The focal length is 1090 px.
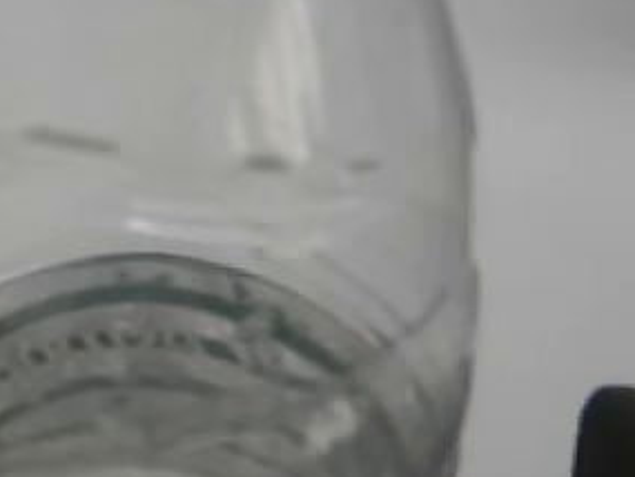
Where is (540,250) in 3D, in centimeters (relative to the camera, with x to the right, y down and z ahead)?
(5.5, 0.3, 28.2)

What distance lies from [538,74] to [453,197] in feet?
0.280

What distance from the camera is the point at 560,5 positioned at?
15.96 inches

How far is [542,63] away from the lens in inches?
14.35

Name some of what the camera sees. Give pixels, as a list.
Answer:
- bottle (150, 302)

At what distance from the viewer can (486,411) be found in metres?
0.234

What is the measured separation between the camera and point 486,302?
0.862 ft

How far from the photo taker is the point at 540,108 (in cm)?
34.0

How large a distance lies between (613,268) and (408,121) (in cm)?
7.3

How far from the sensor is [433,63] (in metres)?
0.351

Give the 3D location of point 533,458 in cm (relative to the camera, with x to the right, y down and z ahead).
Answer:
(4.2, 4.3, 22.6)

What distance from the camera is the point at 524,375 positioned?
245 millimetres

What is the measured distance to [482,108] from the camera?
1.092 ft
